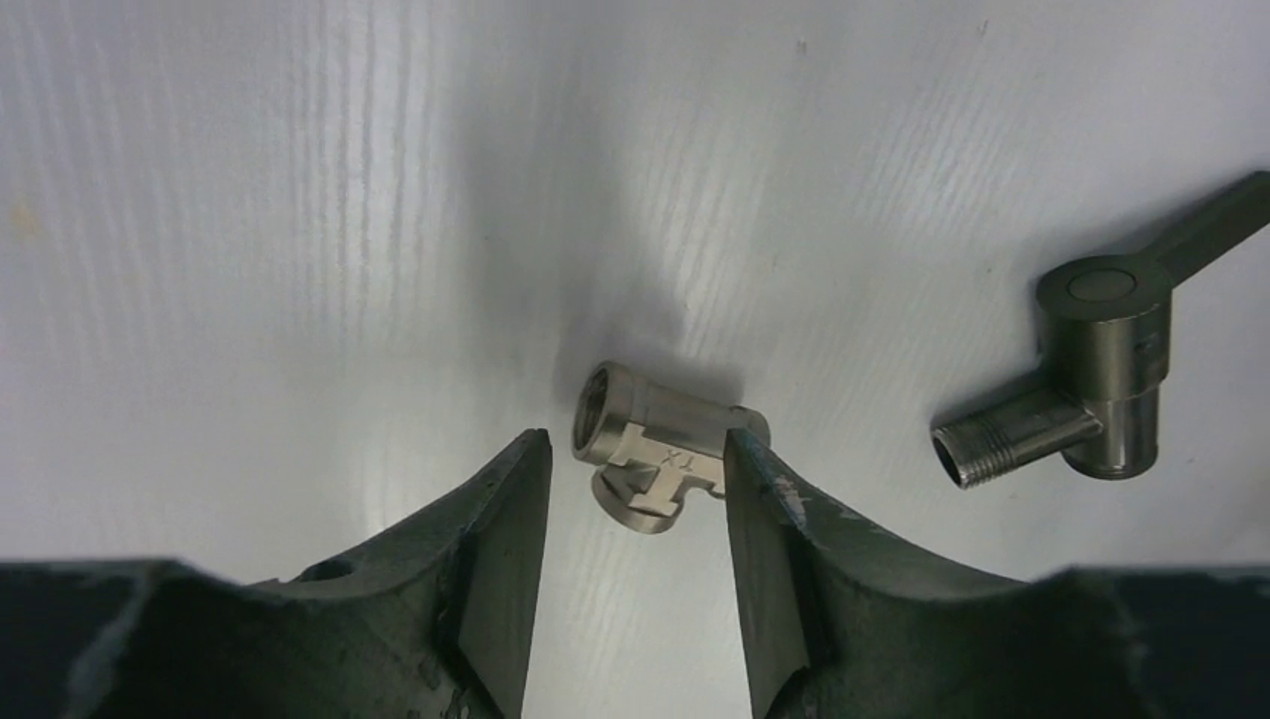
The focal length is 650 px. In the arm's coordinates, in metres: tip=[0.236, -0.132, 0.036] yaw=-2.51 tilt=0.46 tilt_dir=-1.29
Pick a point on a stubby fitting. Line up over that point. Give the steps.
Stubby fitting: pixel (650, 430)
Where the gripper would land: (634, 433)
Gap right in the image ≈ 0.004 m
Gap up in the image ≈ 0.000 m
Image right, in the arm's axes = (cos(yaw), sin(yaw)) = (cos(-2.51), sin(-2.51)) = (-0.807, -0.590)
Image up, in the arm's axes = (-sin(yaw), cos(yaw)) = (0.590, -0.807)
Move = gap right × image right + gap up × image up = 0.004 × (-0.807, -0.590) + 0.000 × (0.590, -0.807) = (-0.003, -0.002) m
Target = tip + move = (0.236, -0.132) + (-0.003, -0.002) = (0.233, -0.134) m
Distance to move = √((-0.003)² + (-0.002)²) = 0.004 m
Lined up to begin with (within 0.02 m)? 0.004 < 0.02, so yes
